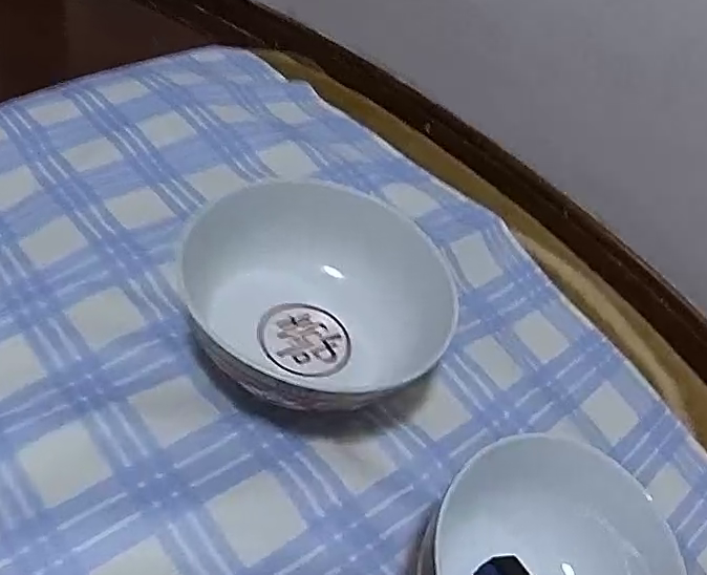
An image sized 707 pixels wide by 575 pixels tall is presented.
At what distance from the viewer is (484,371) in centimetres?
31.0

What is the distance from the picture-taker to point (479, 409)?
0.964ft

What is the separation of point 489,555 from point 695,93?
2.979 feet

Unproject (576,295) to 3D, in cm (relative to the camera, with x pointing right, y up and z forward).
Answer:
(14.0, -0.1, 38.9)

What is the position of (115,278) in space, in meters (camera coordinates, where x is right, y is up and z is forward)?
(-0.110, 0.006, 0.289)

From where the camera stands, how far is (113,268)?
29.3cm

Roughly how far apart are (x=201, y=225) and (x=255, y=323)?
52mm

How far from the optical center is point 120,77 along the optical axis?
1.377ft

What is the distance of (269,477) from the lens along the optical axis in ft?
0.786

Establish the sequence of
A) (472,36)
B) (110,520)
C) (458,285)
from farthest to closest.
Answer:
1. (472,36)
2. (458,285)
3. (110,520)

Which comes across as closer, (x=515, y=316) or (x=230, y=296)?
(x=230, y=296)

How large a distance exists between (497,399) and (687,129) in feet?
2.758

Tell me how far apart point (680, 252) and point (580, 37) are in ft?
1.269

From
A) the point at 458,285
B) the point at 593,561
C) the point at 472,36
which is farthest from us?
the point at 472,36

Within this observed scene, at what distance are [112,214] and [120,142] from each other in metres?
0.068

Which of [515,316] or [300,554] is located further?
[515,316]

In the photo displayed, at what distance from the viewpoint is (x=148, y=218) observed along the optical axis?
321mm

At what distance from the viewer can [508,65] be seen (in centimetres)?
109.8

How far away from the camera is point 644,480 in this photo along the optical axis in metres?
0.308

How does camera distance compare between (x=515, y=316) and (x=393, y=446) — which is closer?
(x=393, y=446)

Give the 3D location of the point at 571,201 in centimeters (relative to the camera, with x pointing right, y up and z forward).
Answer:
(39.8, 16.2, 112.6)

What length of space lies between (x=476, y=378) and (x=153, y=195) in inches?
7.56

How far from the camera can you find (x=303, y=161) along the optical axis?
0.391 meters
